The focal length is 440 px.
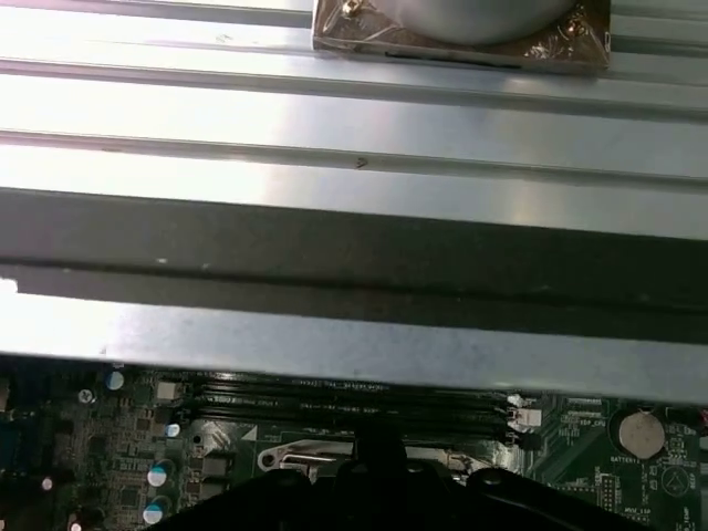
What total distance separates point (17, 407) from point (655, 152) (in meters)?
0.336

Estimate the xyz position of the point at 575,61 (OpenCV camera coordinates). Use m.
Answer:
(0.120, -0.111, 0.232)

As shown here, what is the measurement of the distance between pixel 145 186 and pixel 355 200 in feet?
0.356

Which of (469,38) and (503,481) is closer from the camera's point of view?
(503,481)

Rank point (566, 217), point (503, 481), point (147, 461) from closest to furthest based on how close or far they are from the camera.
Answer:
point (503, 481)
point (147, 461)
point (566, 217)

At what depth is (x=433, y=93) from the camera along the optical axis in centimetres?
23.7

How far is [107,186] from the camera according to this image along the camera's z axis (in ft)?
0.734

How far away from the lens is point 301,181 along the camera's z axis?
0.229 metres

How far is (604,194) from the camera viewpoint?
23.0 cm

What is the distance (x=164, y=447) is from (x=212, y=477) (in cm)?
2.5

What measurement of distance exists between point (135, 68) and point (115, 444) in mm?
192

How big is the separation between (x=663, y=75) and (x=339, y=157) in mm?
187

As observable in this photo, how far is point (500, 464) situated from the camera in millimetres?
190

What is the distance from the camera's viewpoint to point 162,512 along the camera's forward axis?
7.02 inches

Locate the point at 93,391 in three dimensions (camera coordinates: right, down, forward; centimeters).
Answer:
(-11.3, 5.3, 19.1)

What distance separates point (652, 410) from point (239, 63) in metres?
0.264

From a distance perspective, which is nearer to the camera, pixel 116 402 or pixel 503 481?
pixel 503 481

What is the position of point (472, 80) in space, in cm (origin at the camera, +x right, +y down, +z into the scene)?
(6.6, -10.4, 23.8)

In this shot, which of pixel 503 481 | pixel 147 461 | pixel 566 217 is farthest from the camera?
pixel 566 217

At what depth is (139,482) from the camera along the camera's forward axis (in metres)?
0.187

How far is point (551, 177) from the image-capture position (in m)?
0.232

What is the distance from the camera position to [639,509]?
0.189 meters

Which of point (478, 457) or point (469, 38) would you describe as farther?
point (469, 38)
